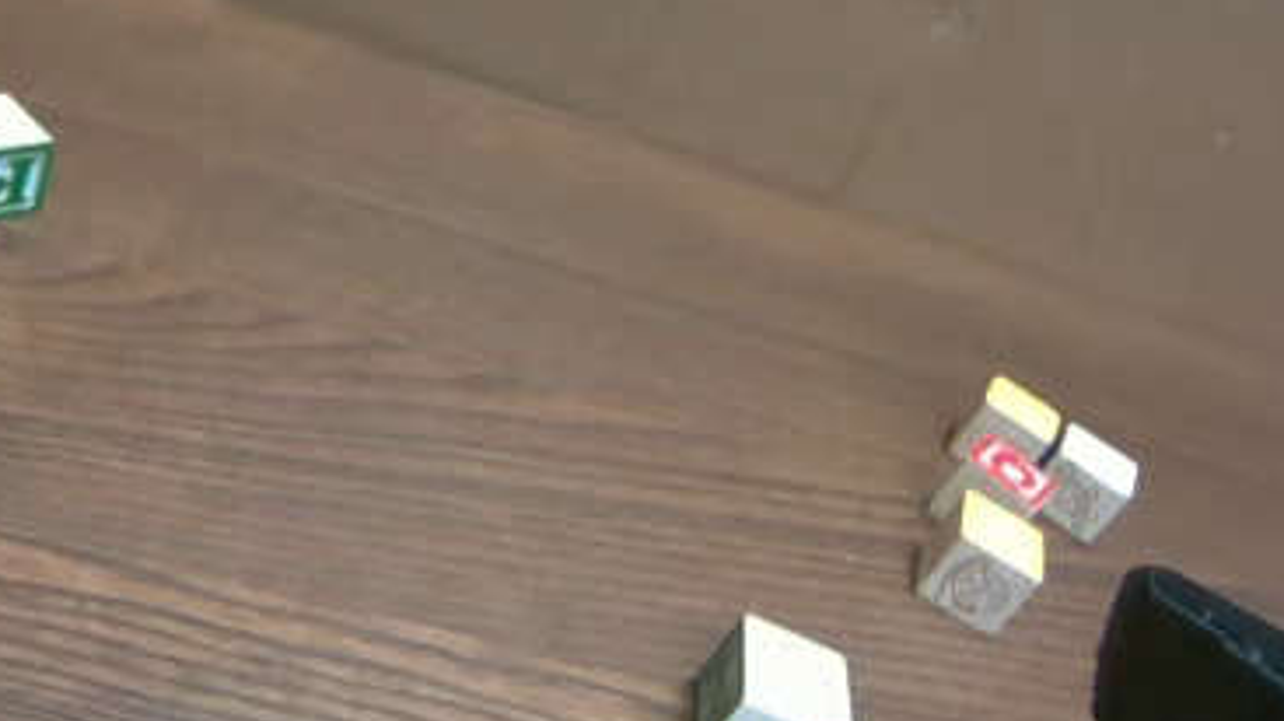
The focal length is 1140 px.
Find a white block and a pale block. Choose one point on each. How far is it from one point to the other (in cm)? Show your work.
White block: pixel (984, 551), depth ~ 38.0 cm
Pale block: pixel (1093, 470), depth ~ 45.4 cm
Gap across the image ~ 7.7 cm
Depth gap = 45.4 - 38.0 = 7.4 cm
Straight-line distance = sqrt(gap across the image**2 + depth gap**2) = sqrt(7.7**2 + 7.4**2) = 10.7 cm
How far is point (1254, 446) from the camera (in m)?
0.61
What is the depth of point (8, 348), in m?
0.33
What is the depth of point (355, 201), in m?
0.47
